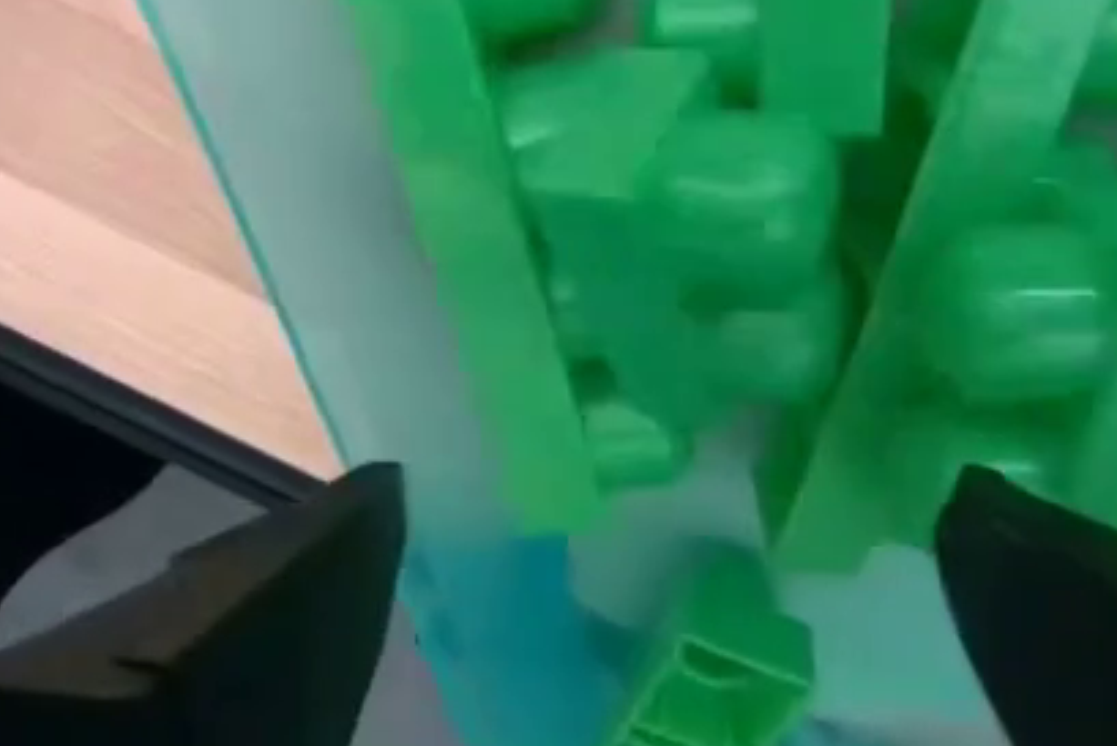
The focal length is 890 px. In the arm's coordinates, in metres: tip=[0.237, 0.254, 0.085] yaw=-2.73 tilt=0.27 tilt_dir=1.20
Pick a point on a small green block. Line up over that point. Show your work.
Small green block: at (692, 687)
Where the gripper would land: (727, 194)
Offset right in the picture ≈ 0.004 m
Offset up in the picture ≈ -0.086 m
Picture right, in the arm's axes = (cos(yaw), sin(yaw)) = (cos(-2.73), sin(-2.73)) = (-0.916, -0.400)
Picture up, in the arm's axes = (-sin(yaw), cos(yaw)) = (0.400, -0.916)
Move = offset right × picture right + offset up × picture up = 0.004 × (-0.916, -0.400) + (-0.086) × (0.400, -0.916) = (-0.038, 0.077) m
Target = tip + move = (0.237, 0.254) + (-0.038, 0.077) = (0.199, 0.331) m
Distance to move = √((-0.038)² + 0.077²) = 0.086 m
Lined up to begin with (within 0.02 m)? 0.086 ≥ 0.02, so no
